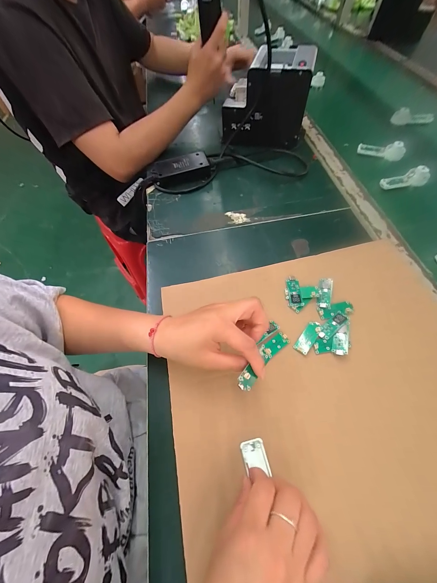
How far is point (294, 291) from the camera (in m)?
0.34
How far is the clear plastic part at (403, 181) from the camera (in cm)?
46.1
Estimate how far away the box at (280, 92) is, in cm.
51.0
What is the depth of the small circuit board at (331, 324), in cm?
31.3
